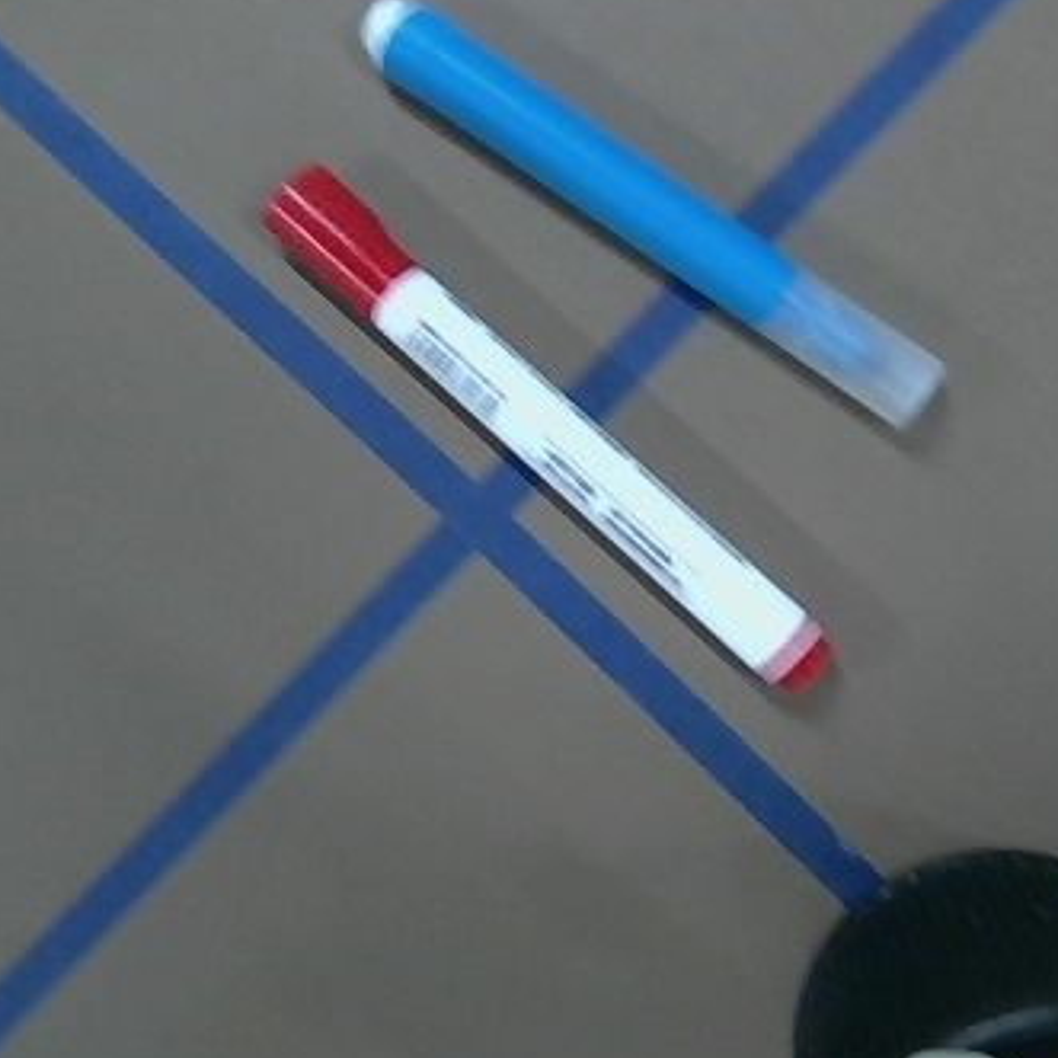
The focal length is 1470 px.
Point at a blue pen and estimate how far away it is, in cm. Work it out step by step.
Pixel: (417, 46)
Endpoints: (365, 14), (929, 401)
Size in the image = sqrt((929 - 365)^2 + (401 - 14)^2) = 684 px
Actual size ≈ 12.9 cm
Depth = focal length * actual size / size in the image = 1470 * 12.9 / 684 = 27.7 cm
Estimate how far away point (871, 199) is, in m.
0.283
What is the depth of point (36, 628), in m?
0.295
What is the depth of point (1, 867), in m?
0.299
